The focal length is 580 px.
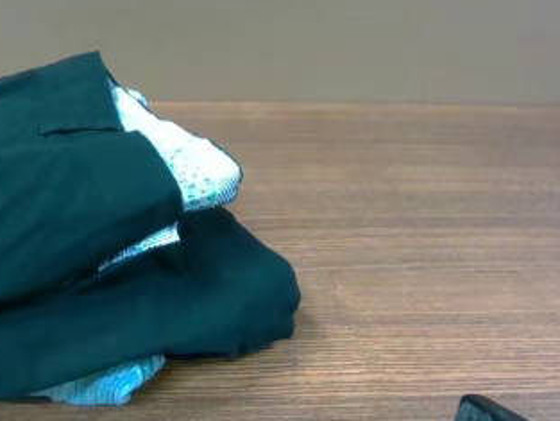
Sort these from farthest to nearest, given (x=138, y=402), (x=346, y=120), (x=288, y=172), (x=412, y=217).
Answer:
1. (x=346, y=120)
2. (x=288, y=172)
3. (x=412, y=217)
4. (x=138, y=402)

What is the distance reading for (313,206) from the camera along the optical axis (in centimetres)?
46.3

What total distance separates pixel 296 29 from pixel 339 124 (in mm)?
102

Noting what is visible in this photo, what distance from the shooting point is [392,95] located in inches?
25.46

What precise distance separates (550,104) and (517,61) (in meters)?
0.071

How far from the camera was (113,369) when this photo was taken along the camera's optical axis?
25.7cm

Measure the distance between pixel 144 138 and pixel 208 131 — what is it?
257mm

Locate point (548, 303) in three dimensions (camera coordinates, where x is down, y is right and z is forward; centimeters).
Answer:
(5.9, 16.7, 40.3)

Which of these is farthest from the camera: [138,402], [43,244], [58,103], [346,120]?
[346,120]

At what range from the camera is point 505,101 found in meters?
0.678

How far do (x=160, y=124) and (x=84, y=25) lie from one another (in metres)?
0.247

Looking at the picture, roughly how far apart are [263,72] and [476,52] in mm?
218

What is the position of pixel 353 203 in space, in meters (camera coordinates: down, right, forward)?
(-0.006, 0.055, 0.472)

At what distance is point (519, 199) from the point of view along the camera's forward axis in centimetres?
50.9

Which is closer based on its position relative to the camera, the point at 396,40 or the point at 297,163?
the point at 297,163

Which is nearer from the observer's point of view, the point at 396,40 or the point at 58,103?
the point at 58,103

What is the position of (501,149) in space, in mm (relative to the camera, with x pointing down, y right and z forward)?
(-57, 202, 586)

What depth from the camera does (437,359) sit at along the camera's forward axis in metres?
0.346

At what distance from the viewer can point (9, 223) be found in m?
0.247

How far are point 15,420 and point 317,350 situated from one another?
0.550 feet

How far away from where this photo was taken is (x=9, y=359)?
0.240 metres

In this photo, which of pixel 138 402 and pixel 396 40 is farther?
pixel 396 40

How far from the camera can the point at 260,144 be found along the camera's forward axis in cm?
53.8
